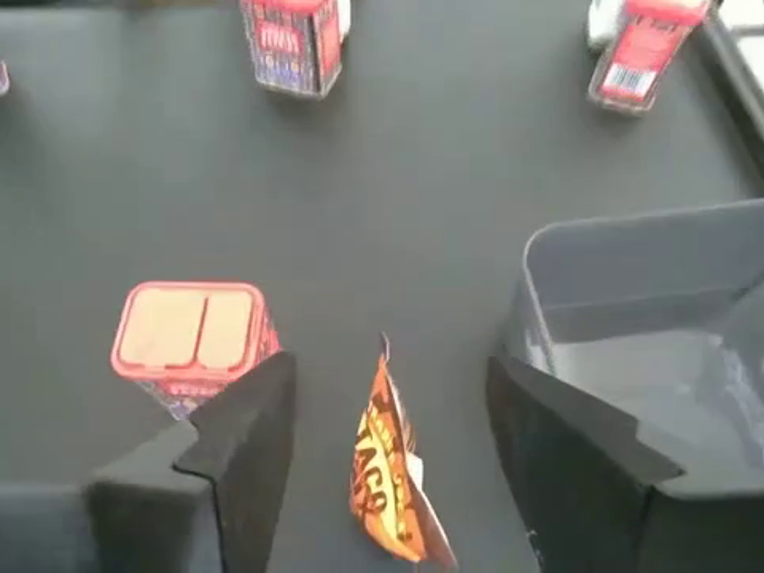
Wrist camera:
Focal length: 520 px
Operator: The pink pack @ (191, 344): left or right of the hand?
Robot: Going by the photo, left.
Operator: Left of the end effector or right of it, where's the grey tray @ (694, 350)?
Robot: Going by the photo, right.
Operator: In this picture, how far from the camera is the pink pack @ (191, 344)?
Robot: I'd say 23 centimetres.
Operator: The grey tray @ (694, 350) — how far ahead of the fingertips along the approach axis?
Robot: About 18 centimetres along the axis.
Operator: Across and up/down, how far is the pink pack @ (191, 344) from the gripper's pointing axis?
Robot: To line the gripper up with the pink pack @ (191, 344) in its own frame, it should move 8 centimetres left and 5 centimetres down.
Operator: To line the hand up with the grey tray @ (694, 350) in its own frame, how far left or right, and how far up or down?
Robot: It's 20 centimetres right and 8 centimetres down in the gripper's frame.
